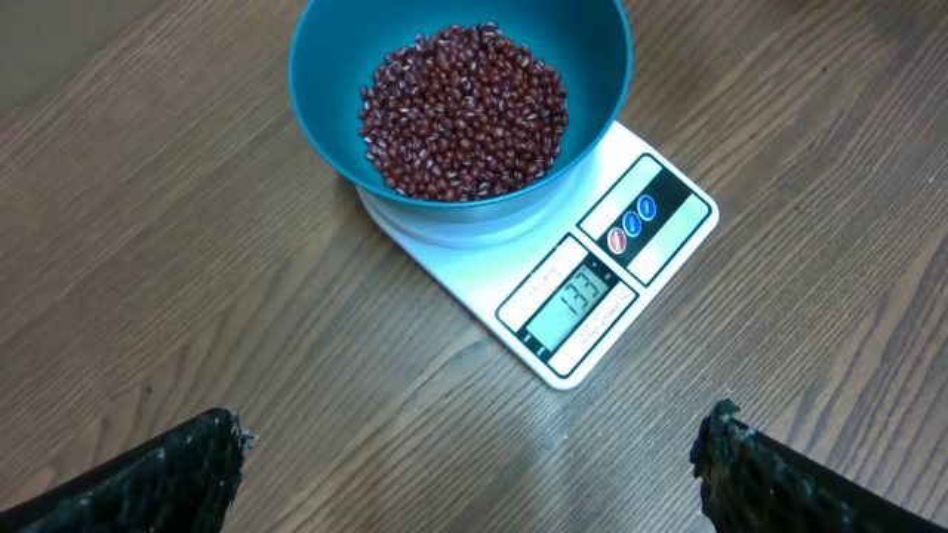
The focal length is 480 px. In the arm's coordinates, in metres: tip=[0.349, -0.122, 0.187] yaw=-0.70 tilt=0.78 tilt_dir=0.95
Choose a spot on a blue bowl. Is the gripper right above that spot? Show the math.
Blue bowl: pixel (573, 30)
Going straight down, the gripper lands at: (498, 430)
Gap right in the picture ≈ 0.045 m
Gap up in the picture ≈ 0.216 m
Picture right, in the arm's axes = (cos(yaw), sin(yaw)) = (cos(-0.70), sin(-0.70)) = (0.765, -0.644)
Picture up, in the arm's axes = (-sin(yaw), cos(yaw)) = (0.644, 0.765)
Move = gap right × picture right + gap up × picture up = 0.045 × (0.765, -0.644) + 0.216 × (0.644, 0.765) = (0.174, 0.136) m
New position = tip + move = (0.349, -0.122) + (0.174, 0.136) = (0.523, 0.014) m
Length of the move = √(0.174² + 0.136²) = 0.221 m
Lined up (within 0.02 m)? 0.221 ≥ 0.02, so no
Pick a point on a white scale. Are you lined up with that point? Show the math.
White scale: pixel (557, 268)
Going straight down, the gripper lands at: (498, 430)
Gap right in the picture ≈ 0.035 m
Gap up in the picture ≈ 0.090 m
Picture right, in the arm's axes = (cos(yaw), sin(yaw)) = (cos(-0.70), sin(-0.70)) = (0.765, -0.644)
Picture up, in the arm's axes = (-sin(yaw), cos(yaw)) = (0.644, 0.765)
Move = gap right × picture right + gap up × picture up = 0.035 × (0.765, -0.644) + 0.090 × (0.644, 0.765) = (0.085, 0.046) m
New position = tip + move = (0.349, -0.122) + (0.085, 0.046) = (0.434, -0.076) m
Length of the move = √(0.085² + 0.046²) = 0.097 m
Lined up (within 0.02 m)? 0.097 ≥ 0.02, so no
